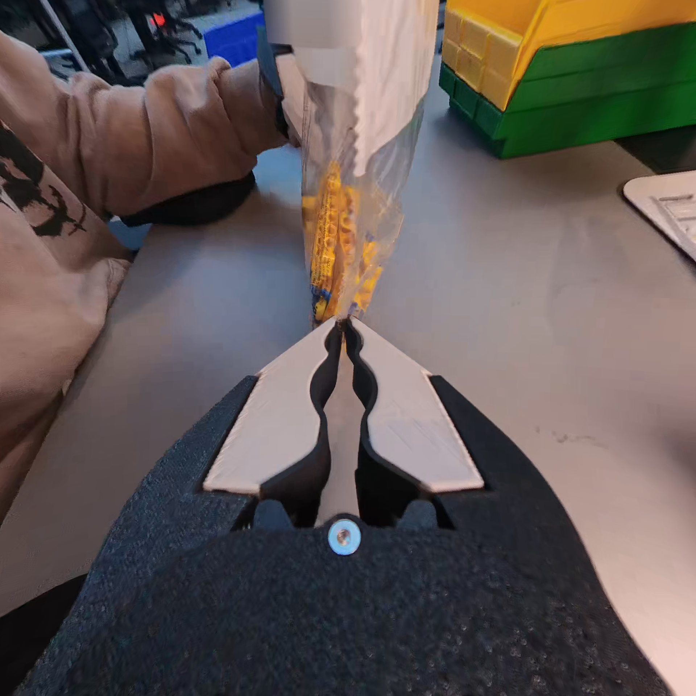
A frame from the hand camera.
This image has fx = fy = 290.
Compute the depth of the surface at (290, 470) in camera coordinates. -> ~0.067 m.
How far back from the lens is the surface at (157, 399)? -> ~0.222 m.
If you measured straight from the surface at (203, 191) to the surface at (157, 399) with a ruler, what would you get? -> ~0.256 m.
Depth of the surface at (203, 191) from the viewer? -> ~0.345 m.
